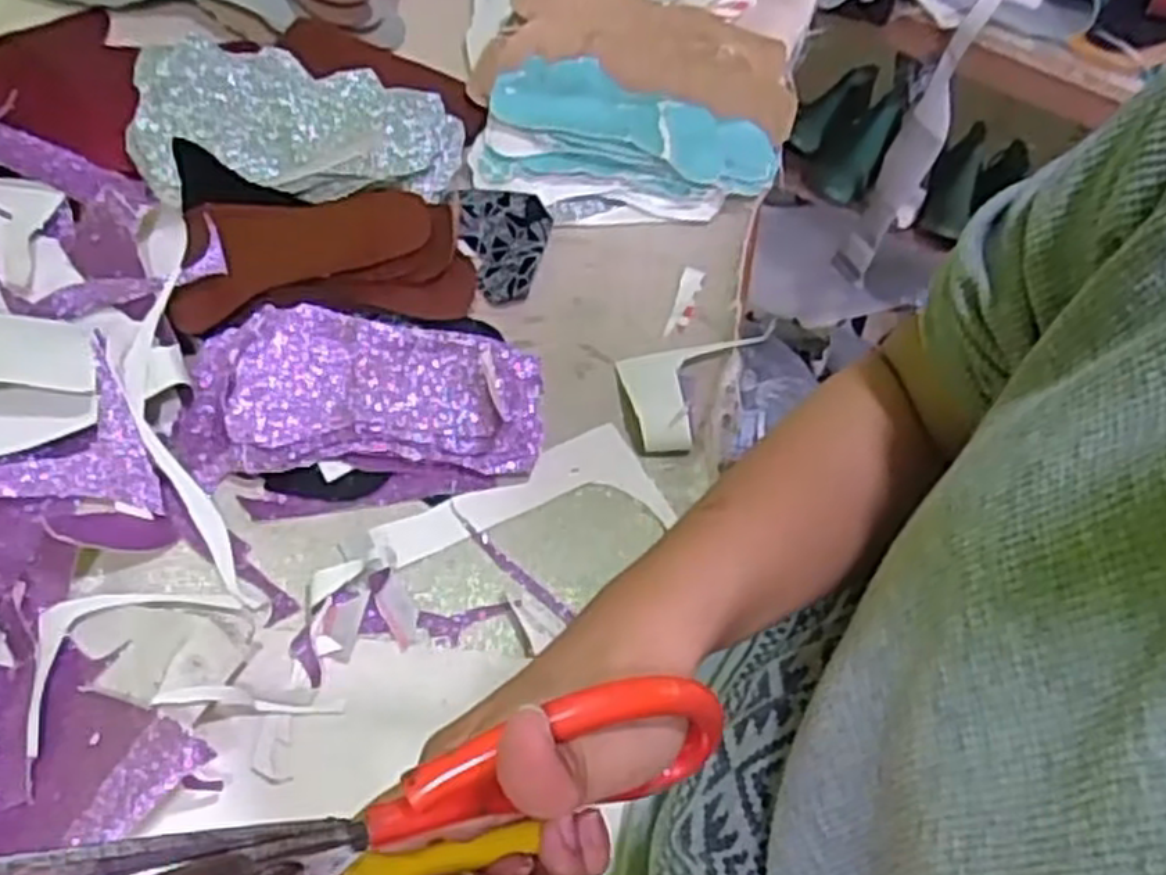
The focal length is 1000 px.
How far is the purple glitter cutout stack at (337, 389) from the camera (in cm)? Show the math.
Endpoints: (186, 393), (542, 415)
Physical size ≈ 21.4 cm
Size in the image = √((542 - 186)² + (415 - 393)²) = 357 px
Depth = focal length × physical size / size in the image = 1000 × 21.4 / 357 = 59.9 cm
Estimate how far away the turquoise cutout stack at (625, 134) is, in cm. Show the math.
Endpoints: (495, 81), (770, 189)
Physical size ≈ 20.8 cm
Size in the image = √((770 - 495)² + (189 - 81)²) = 295 px
Depth = focal length × physical size / size in the image = 1000 × 20.8 / 295 = 70.5 cm
